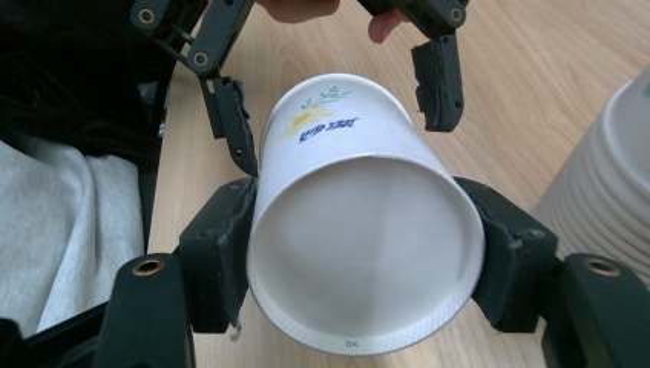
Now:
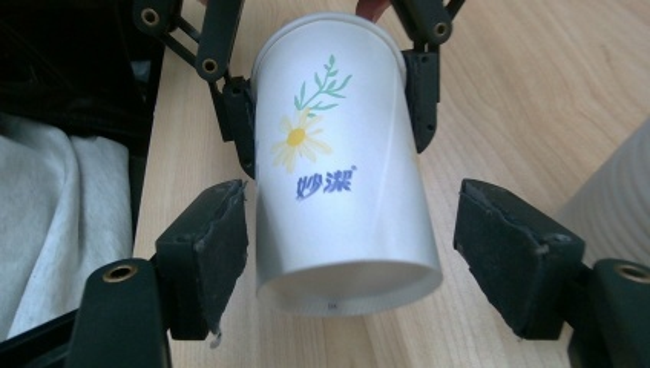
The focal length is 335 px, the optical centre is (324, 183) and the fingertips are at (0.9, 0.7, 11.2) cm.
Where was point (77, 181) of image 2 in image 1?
[93, 196]
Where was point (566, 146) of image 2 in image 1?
[539, 155]
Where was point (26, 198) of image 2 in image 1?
[46, 210]
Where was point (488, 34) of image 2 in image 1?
[468, 56]
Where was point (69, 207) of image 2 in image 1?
[87, 219]
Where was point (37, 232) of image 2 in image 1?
[57, 241]
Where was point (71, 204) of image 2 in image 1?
[89, 216]
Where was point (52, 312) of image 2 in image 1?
[76, 312]
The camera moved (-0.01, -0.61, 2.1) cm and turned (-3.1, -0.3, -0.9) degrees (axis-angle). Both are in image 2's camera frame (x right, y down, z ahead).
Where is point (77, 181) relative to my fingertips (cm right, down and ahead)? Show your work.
In image 1: (93, 196)
Lens distortion: small
Without the rotation = (93, 196) rotated by (3.1, 0.3, 0.9) degrees = (96, 174)
Shift in x = 96 - 77 = 19 px
Pixels from centre = 96 - 324 = -228 px
Depth = (focal length * move right - pixels from centre * move ahead) / shift = (335 * (-0.01) - (-228) * 2.1) / 19 = (-3.35 - (-478.8)) / 19 = 475.45 / 19 = 25.0 cm
Right of the camera ≈ -18.6 cm
Down from the camera ≈ -0.2 cm
From the fingertips = (right, down, depth) - fingertips = (-18.6, -0.2, 25.0) - (0.9, 0.7, 11.2) = (-19.5, -0.9, 13.8) cm
Would the fingertips close on that exact spot? no
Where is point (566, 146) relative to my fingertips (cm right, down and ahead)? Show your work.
In image 1: (539, 155)
Lens distortion: small
Without the rotation = (539, 155) rotated by (3.1, 0.3, 0.9) degrees = (543, 140)
Shift in x = 543 - 566 = -23 px
Pixels from centre = 543 - 324 = 219 px
Depth = (focal length * move right - pixels from centre * move ahead) / shift = (335 * (-0.01) - 219 * 2.1) / (-23) = (-3.35 - 459.9) / (-23) = -463.25 / (-23) = 20.1 cm
Right of the camera ≈ 14.7 cm
Down from the camera ≈ -2.3 cm
From the fingertips = (right, down, depth) - fingertips = (14.7, -2.3, 20.1) - (0.9, 0.7, 11.2) = (13.8, -3.0, 8.9) cm
Would the fingertips close on that exact spot? no
